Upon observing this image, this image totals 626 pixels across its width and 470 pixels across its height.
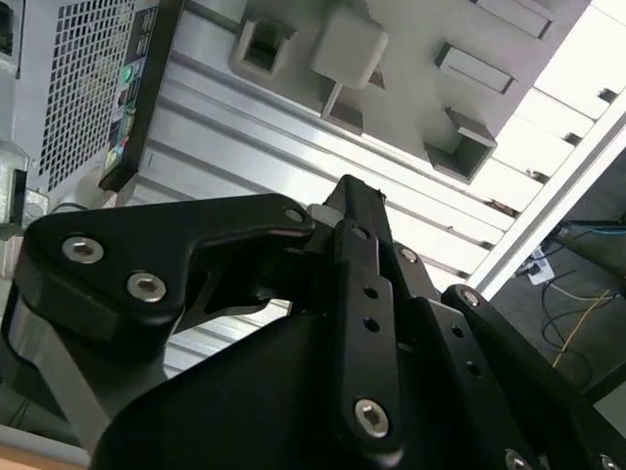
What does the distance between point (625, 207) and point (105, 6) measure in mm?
1478

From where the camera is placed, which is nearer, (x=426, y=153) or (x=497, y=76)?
(x=497, y=76)

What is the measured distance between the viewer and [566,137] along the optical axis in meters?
0.355

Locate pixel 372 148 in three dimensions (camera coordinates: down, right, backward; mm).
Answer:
(-73, 50, -370)

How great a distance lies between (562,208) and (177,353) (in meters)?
0.432

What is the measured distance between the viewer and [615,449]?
0.280ft

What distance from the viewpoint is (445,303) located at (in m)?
0.122

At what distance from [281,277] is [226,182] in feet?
0.969

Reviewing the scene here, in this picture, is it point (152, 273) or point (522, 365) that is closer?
point (152, 273)

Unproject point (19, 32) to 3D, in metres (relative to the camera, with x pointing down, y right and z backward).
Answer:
(-0.080, -0.117, -0.175)

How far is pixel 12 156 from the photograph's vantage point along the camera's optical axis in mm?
221

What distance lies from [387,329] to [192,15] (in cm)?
31.3

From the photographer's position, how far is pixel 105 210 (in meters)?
0.085

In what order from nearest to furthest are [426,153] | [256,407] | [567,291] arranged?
[256,407] < [426,153] < [567,291]

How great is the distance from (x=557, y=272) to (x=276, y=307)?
125.0 cm

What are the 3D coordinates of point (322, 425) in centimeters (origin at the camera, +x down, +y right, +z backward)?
(2.9, 0.1, -6.7)

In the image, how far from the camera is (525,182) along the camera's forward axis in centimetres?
37.7

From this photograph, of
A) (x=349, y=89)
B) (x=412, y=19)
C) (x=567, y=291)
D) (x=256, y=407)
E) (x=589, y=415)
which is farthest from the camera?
(x=567, y=291)

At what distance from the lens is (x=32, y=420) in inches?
70.44

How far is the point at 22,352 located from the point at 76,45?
0.192 metres

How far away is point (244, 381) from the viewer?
0.071 m

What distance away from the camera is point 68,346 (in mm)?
73
